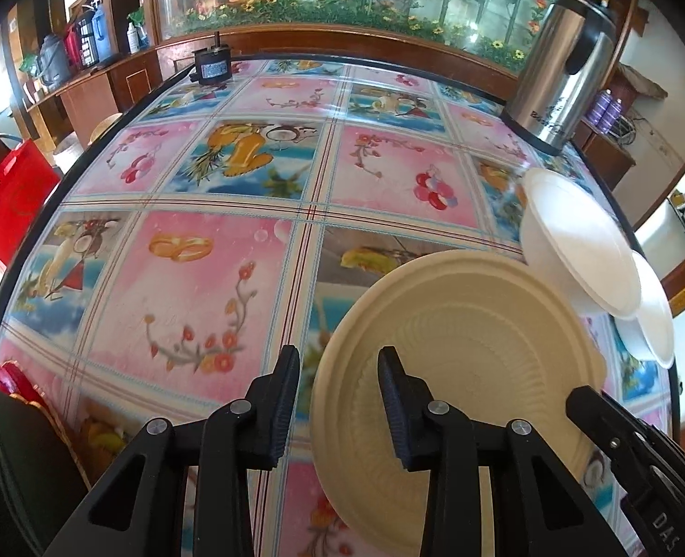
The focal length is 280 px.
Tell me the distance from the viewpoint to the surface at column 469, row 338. about 138 millimetres
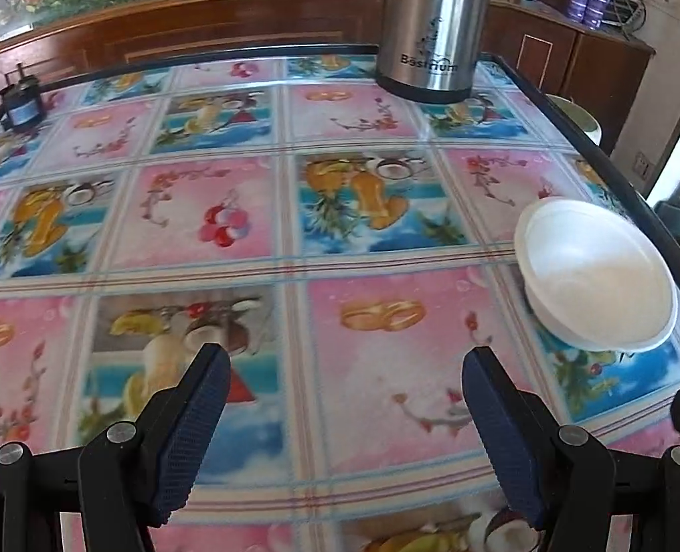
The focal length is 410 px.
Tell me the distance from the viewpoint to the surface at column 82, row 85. about 469 millimetres
